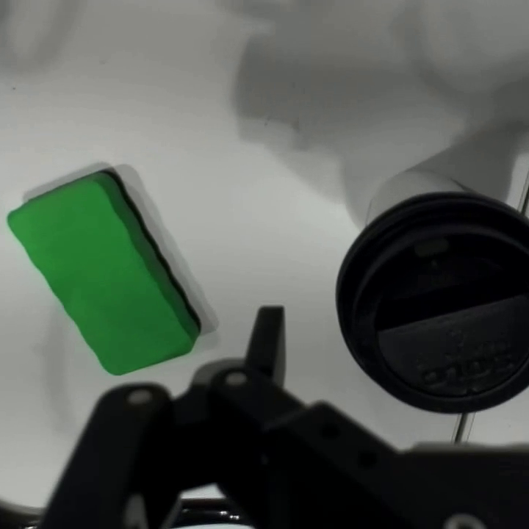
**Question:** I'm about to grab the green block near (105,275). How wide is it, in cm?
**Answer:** 5.7 centimeters

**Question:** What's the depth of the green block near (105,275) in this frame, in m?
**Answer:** 0.273 meters

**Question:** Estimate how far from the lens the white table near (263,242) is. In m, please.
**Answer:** 0.285 meters

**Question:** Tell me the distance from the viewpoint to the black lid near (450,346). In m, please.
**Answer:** 0.179 meters

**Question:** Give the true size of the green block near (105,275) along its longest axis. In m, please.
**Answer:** 0.104 meters

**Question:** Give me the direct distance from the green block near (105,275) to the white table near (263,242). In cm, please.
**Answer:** 8.1 centimeters

